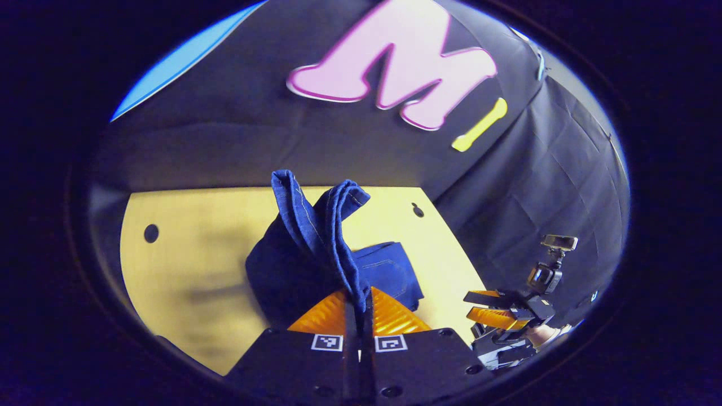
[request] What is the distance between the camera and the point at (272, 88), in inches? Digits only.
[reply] 6
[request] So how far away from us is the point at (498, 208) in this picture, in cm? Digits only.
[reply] 78
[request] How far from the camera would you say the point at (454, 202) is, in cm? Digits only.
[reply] 90
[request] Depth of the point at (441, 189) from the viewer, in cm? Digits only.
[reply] 80
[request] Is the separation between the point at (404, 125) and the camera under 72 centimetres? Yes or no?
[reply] Yes.
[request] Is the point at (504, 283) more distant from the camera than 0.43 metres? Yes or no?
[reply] Yes.
